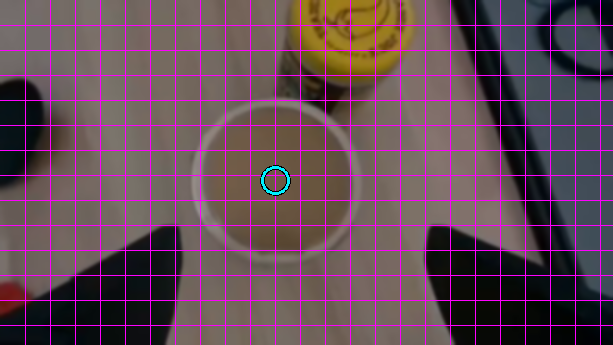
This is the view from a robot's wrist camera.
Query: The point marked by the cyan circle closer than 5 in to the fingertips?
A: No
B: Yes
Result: B
